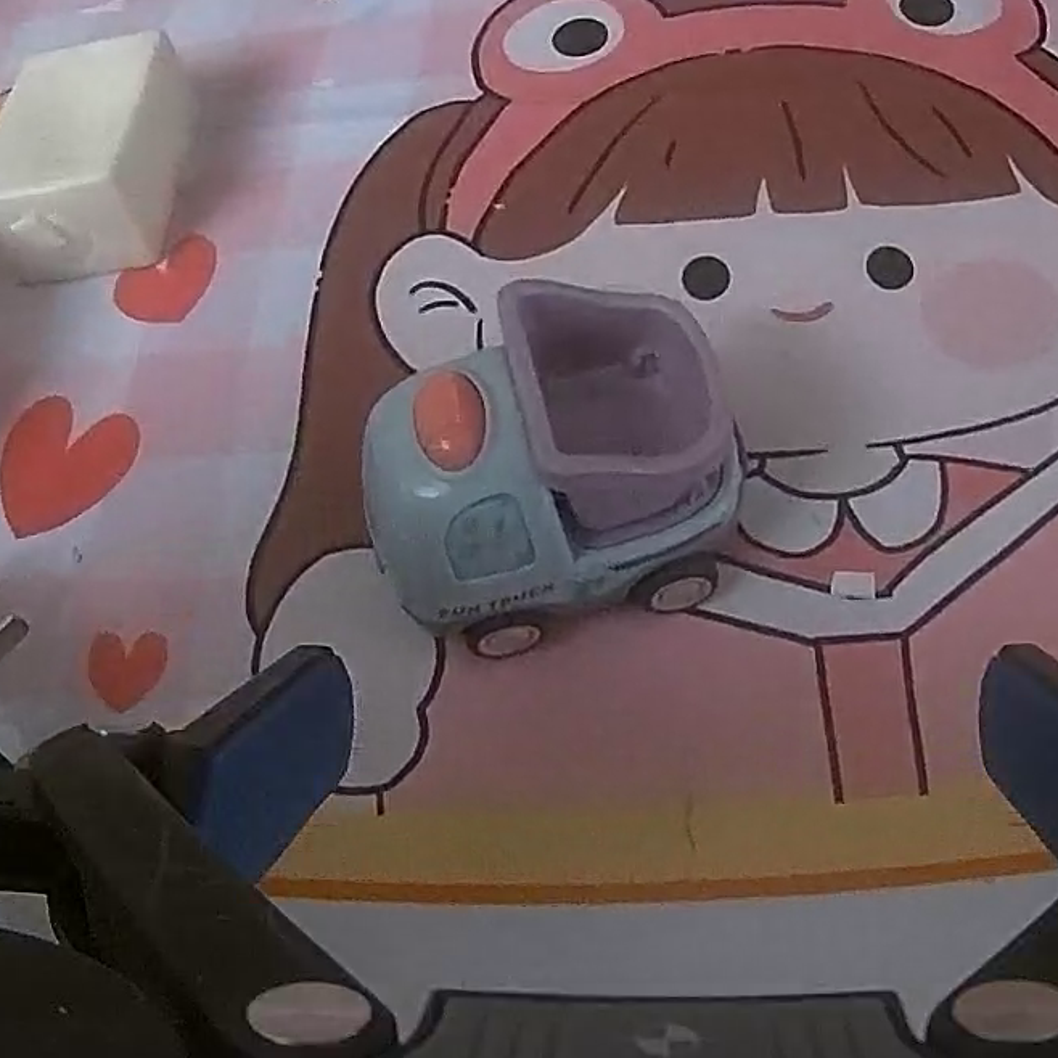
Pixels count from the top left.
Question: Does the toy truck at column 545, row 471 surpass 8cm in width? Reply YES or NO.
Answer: NO

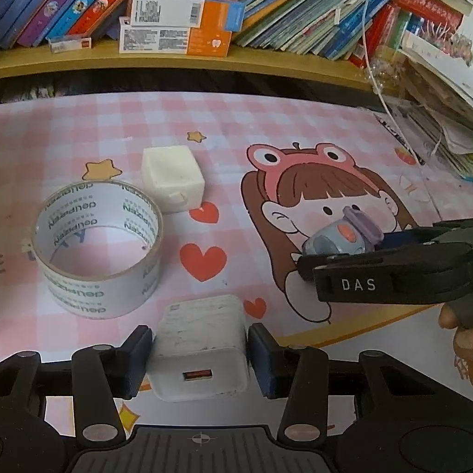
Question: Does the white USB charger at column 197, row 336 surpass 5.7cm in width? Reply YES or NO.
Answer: NO

